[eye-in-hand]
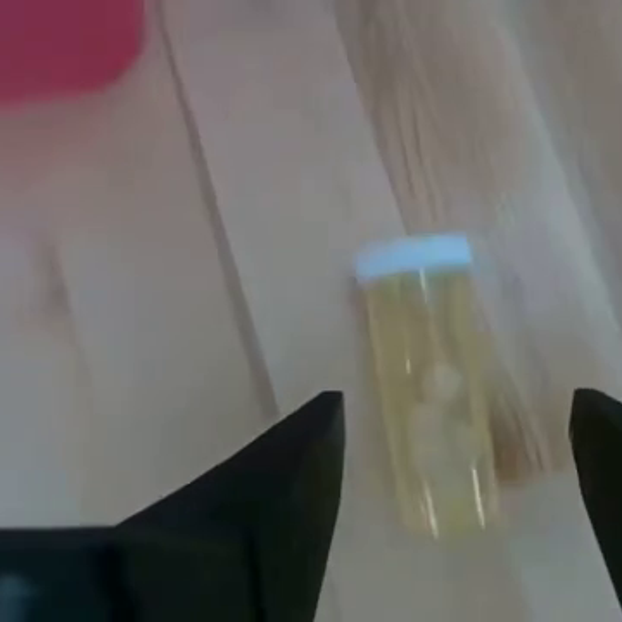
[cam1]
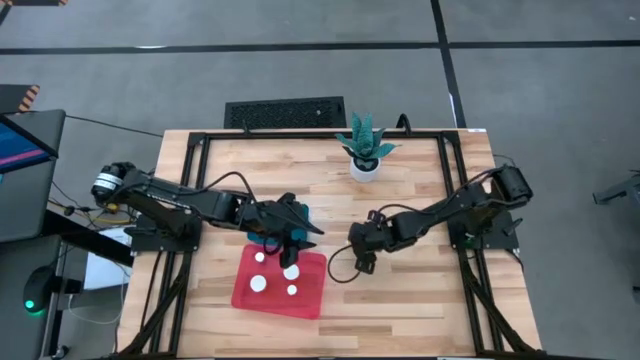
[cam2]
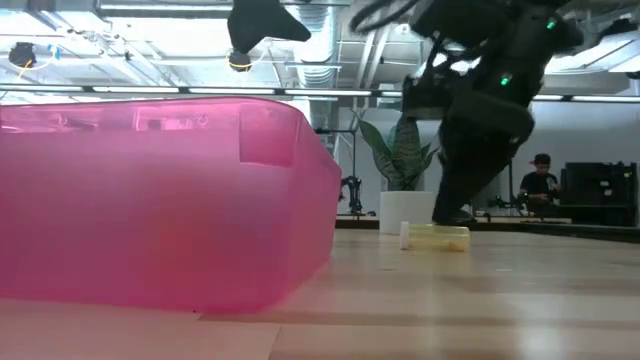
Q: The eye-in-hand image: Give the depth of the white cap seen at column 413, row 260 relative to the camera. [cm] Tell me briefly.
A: Maybe 14.1 cm.
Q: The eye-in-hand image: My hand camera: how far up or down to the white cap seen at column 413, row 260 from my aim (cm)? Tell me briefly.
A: Estimate: 2.0 cm up.
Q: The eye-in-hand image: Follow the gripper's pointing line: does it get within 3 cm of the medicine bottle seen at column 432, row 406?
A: Yes.
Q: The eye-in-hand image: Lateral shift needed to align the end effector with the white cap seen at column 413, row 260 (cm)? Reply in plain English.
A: Roughly 0.3 cm left for the white cap seen at column 413, row 260.
